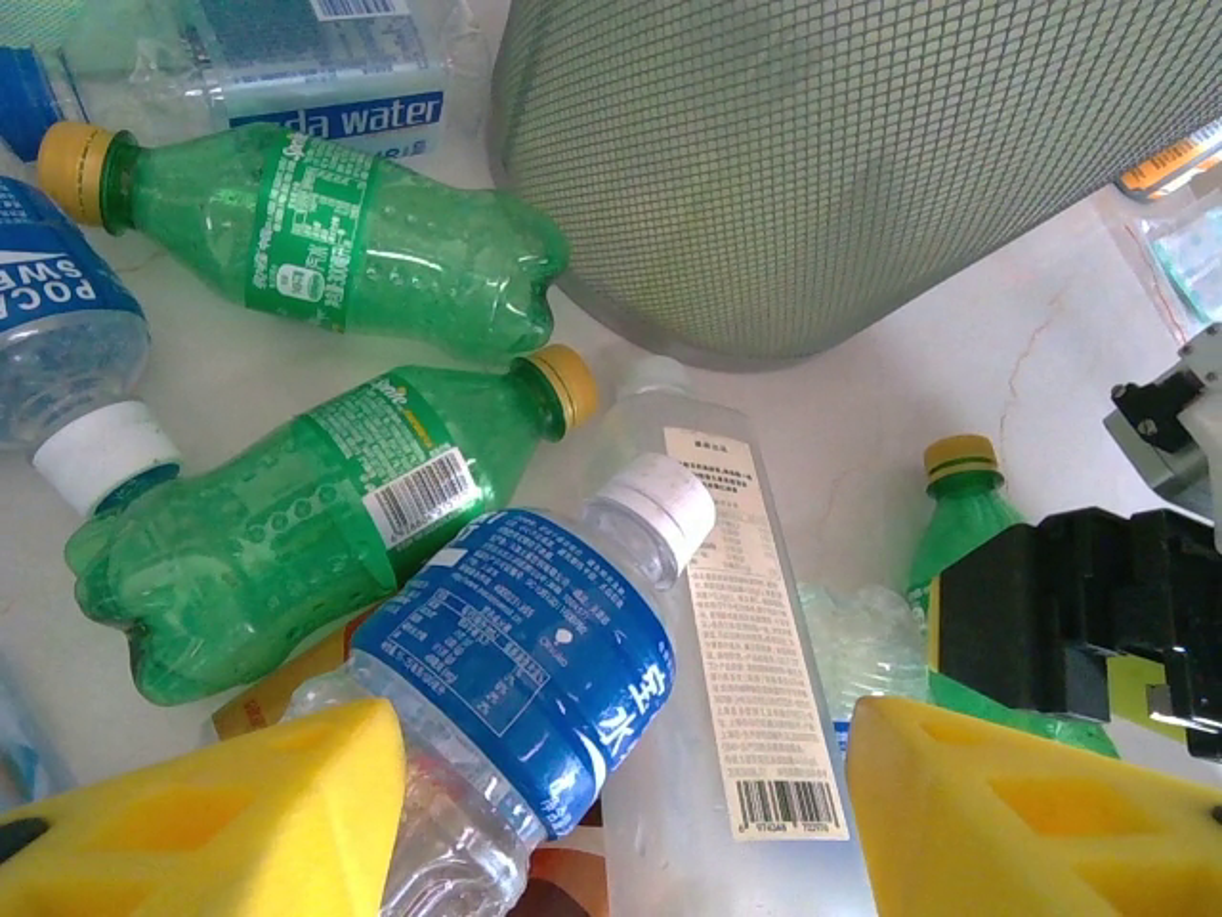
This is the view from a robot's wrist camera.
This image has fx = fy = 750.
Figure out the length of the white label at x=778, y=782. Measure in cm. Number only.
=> 12.3
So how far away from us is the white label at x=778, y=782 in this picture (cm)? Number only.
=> 18.3
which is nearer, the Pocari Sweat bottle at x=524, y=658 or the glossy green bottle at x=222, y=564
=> Pocari Sweat bottle
